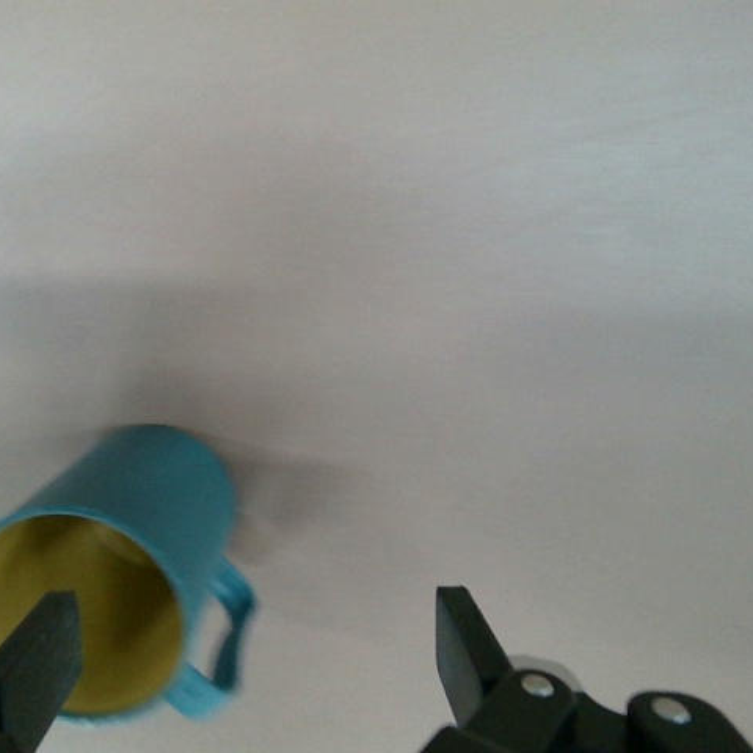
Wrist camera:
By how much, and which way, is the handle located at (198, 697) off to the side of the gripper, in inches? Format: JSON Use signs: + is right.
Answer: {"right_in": -1.1}
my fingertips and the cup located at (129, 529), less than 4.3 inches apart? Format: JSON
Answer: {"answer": true}
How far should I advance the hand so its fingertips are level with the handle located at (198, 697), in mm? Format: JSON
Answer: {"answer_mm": 66}
